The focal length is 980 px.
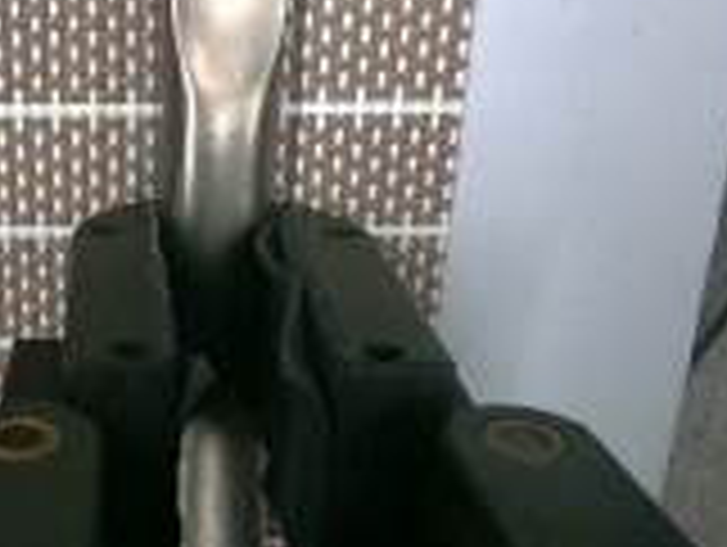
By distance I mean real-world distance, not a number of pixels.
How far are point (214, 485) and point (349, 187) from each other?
1.34 inches

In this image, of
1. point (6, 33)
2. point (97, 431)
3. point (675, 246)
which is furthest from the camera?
point (675, 246)

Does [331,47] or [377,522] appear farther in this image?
[331,47]

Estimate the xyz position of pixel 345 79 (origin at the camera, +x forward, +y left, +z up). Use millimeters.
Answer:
(103, 2, 20)

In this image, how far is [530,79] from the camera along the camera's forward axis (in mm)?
106

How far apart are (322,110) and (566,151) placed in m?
0.03

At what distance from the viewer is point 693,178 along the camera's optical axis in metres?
0.11

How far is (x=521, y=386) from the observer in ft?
0.39

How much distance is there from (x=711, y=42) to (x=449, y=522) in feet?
0.20

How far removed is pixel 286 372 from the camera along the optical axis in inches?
3.27

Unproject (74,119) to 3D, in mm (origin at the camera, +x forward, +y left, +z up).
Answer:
(98, 30, 16)

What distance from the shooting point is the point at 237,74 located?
0.10 m

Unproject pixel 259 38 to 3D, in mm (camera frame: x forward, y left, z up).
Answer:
(99, 11, 23)

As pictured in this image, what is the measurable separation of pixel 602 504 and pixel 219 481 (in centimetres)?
4.3

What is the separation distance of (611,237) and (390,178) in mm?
25

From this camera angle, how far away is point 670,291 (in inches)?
4.65

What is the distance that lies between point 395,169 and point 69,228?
0.04 m

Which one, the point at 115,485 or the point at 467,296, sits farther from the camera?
the point at 467,296

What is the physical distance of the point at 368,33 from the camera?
102 mm

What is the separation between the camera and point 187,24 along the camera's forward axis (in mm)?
97

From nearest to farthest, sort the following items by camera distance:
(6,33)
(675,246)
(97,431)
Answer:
(97,431) < (6,33) < (675,246)

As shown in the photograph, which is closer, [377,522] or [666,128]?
[377,522]

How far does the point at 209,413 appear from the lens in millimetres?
101
